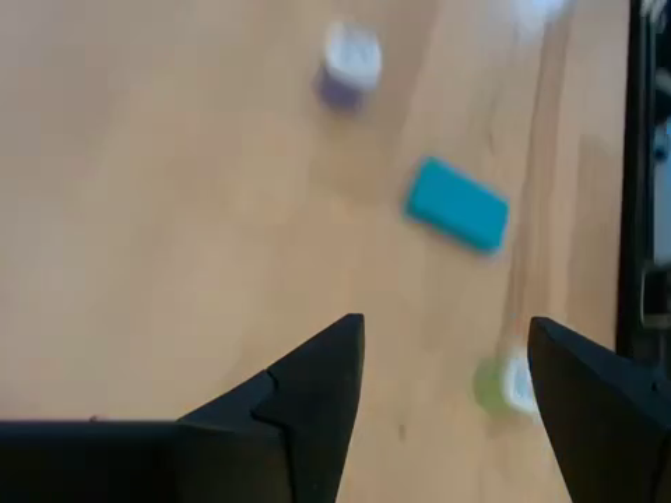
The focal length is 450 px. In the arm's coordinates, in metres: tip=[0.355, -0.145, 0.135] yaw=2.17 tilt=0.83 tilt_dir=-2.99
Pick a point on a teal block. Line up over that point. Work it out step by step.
Teal block: pixel (459, 206)
Going straight down, the gripper lands at: (307, 388)
Offset right in the image: about 0.082 m
Offset up in the image: about 0.110 m
Image right, in the arm's axes = (cos(yaw), sin(yaw)) = (cos(2.17), sin(2.17)) = (-0.564, 0.826)
Image up, in the arm's axes = (-sin(yaw), cos(yaw)) = (-0.826, -0.564)
Move = offset right * image right + offset up * image up = 0.082 * (-0.564, 0.826) + 0.110 * (-0.826, -0.564) = (-0.137, 0.006) m
New position = tip + move = (0.355, -0.145) + (-0.137, 0.006) = (0.218, -0.139) m
Distance to move = sqrt((-0.137)^2 + 0.006^2) = 0.137 m
Lined up before the move (within 0.02 m)? 0.137 >= 0.02, so no
